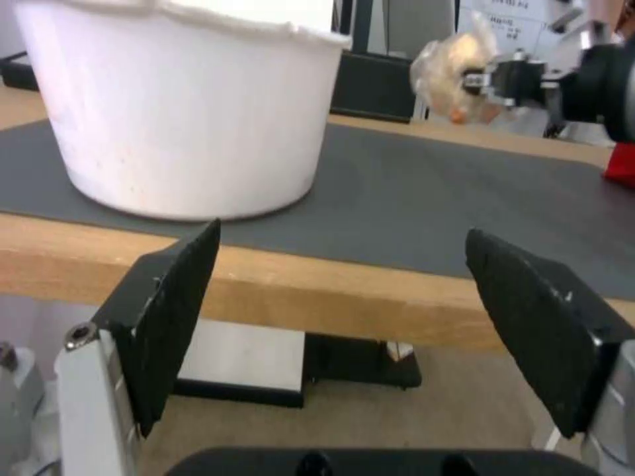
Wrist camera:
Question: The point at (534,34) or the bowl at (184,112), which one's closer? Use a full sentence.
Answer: In the depth comparison of the bowl at (184,112) and the point at (534,34), the closer one is the bowl at (184,112).

